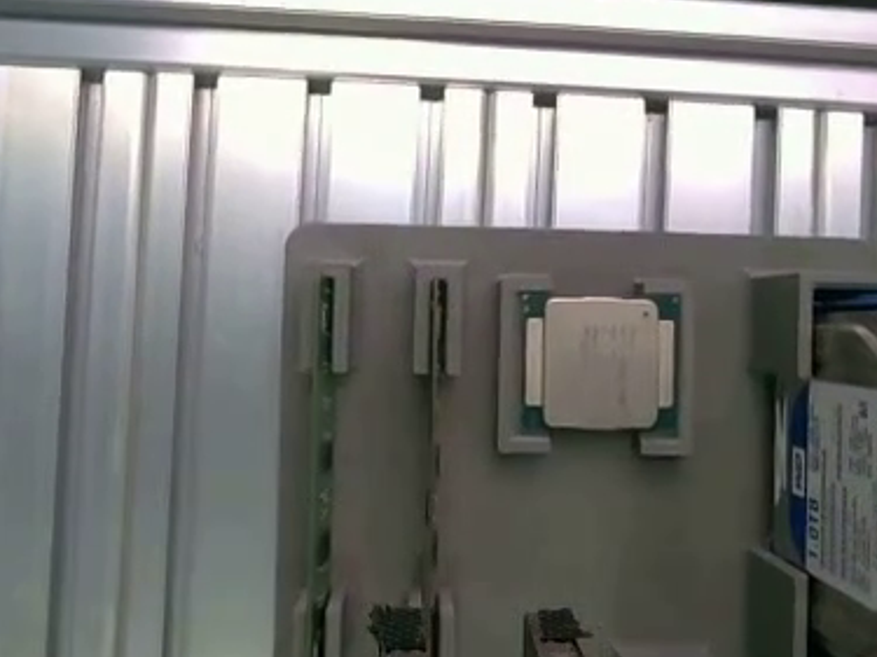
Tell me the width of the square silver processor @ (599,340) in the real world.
~3.8 cm
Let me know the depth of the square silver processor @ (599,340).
~30.1 cm
